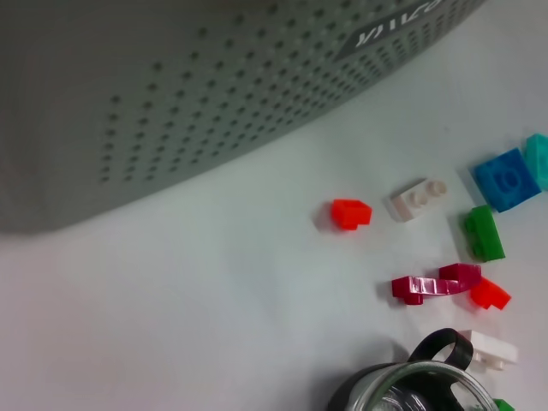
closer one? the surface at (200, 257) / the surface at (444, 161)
the surface at (200, 257)
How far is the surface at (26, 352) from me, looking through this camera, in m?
0.214 meters
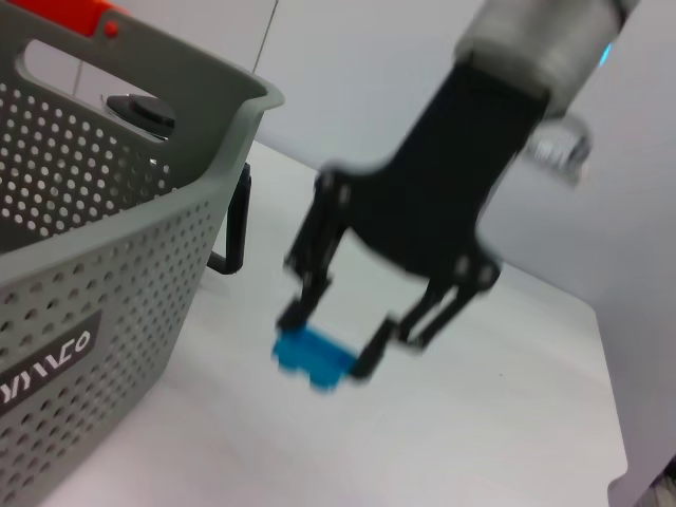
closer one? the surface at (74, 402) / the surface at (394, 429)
the surface at (74, 402)
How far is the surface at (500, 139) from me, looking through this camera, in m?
0.277 meters
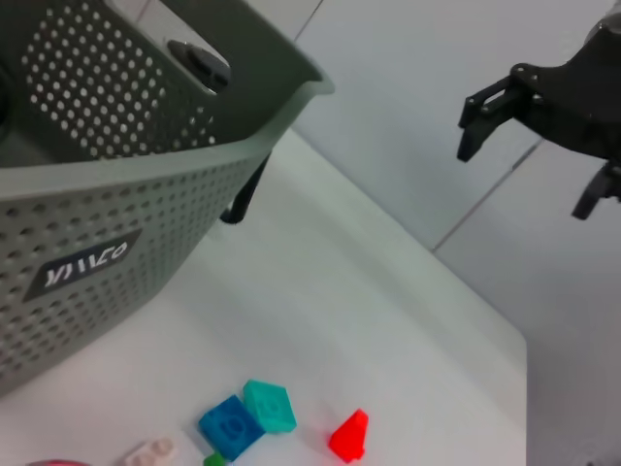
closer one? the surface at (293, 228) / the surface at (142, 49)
the surface at (142, 49)
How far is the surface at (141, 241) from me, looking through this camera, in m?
0.272 meters
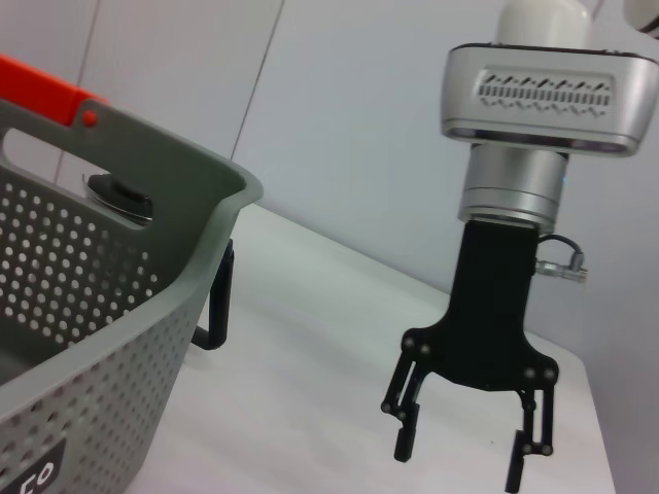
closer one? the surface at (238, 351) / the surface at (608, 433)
the surface at (238, 351)
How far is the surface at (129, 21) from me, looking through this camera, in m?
0.670 meters
